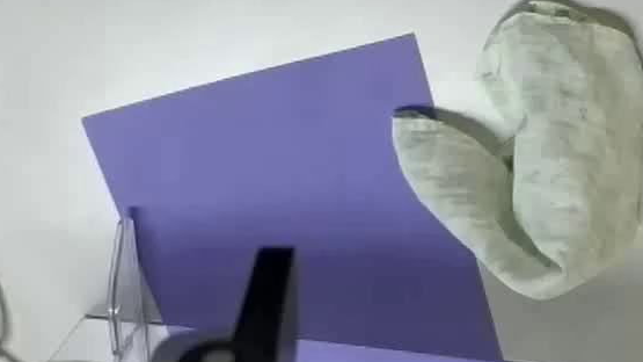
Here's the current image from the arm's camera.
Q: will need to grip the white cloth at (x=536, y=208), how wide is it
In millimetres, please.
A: 165 millimetres
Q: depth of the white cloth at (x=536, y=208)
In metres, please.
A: 0.526 metres
